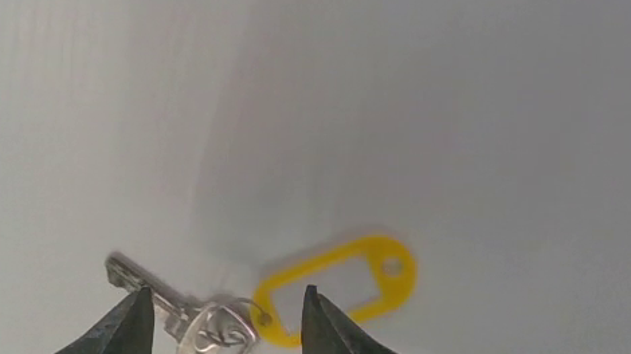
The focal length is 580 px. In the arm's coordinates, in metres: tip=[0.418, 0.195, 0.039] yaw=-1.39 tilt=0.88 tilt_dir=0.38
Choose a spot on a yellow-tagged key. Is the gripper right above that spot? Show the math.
Yellow-tagged key: pixel (363, 274)
Where the gripper would land: (246, 292)
Gap right in the image ≈ 0.035 m
Gap up in the image ≈ 0.007 m
Image right, in the arm's axes = (cos(yaw), sin(yaw)) = (cos(-1.39), sin(-1.39)) = (0.180, -0.984)
Image up, in the arm's axes = (-sin(yaw), cos(yaw)) = (0.984, 0.180)
Move = gap right * image right + gap up * image up = 0.035 * (0.180, -0.984) + 0.007 * (0.984, 0.180) = (0.013, -0.033) m
Goal = tip + move = (0.418, 0.195) + (0.013, -0.033) = (0.431, 0.162) m
Distance to move = sqrt(0.013^2 + (-0.033)^2) = 0.035 m
Lined up (within 0.02 m)? 0.035 >= 0.02, so no
